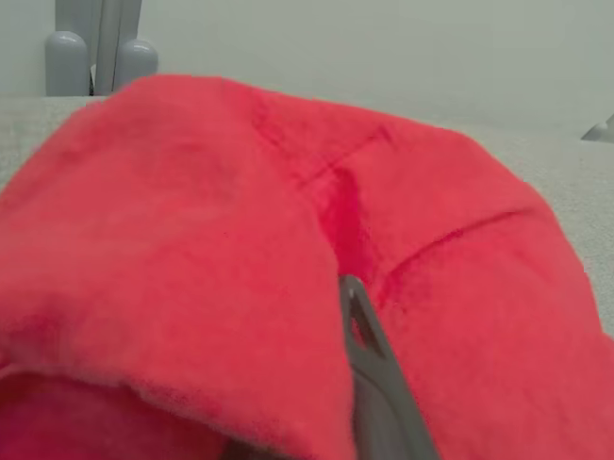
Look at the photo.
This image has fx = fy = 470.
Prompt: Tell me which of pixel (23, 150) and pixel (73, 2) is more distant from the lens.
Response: pixel (73, 2)

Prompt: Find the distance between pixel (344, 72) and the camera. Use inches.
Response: 25.7 in

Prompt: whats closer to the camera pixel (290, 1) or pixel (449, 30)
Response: pixel (290, 1)

